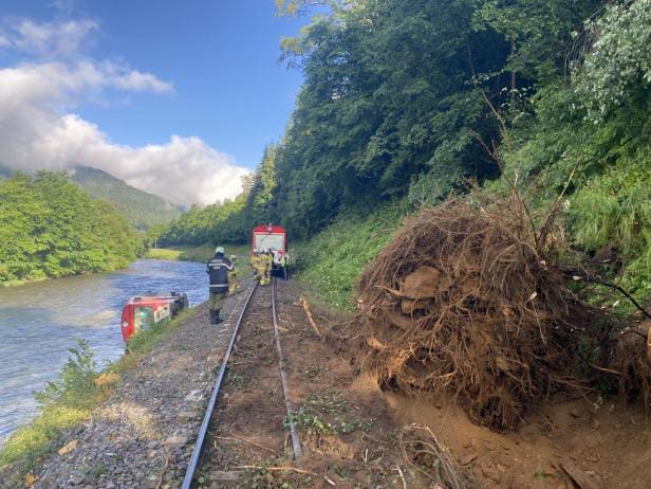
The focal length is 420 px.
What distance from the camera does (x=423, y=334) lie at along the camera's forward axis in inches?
202

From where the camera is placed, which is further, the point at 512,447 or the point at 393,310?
the point at 393,310

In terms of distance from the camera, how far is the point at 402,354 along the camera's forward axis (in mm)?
5266

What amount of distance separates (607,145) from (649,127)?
0.77 metres

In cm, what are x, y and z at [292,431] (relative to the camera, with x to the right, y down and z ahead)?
(-39, 218, 488)

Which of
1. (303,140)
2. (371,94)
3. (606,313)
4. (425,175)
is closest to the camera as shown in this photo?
(606,313)

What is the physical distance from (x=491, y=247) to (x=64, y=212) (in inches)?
2154

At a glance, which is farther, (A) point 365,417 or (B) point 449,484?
(A) point 365,417

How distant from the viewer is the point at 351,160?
72.4 ft

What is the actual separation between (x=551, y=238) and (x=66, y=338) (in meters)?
16.7

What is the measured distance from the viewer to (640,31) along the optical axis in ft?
18.2

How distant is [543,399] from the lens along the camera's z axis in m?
4.98

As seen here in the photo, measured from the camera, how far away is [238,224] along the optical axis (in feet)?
208

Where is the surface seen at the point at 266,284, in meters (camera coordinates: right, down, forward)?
(-2.74, 1.85, 19.52)

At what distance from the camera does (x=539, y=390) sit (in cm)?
494

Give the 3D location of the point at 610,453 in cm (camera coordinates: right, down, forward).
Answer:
(288, 211, 422)

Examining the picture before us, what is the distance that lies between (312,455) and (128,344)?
953 centimetres

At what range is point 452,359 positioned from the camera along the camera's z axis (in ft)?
16.1

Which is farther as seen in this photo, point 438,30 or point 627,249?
point 438,30

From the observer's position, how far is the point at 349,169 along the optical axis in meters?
24.5

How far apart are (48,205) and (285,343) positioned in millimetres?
48848

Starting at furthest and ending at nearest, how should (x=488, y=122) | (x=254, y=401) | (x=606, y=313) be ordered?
(x=488, y=122), (x=254, y=401), (x=606, y=313)

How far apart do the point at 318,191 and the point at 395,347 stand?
84.9 feet
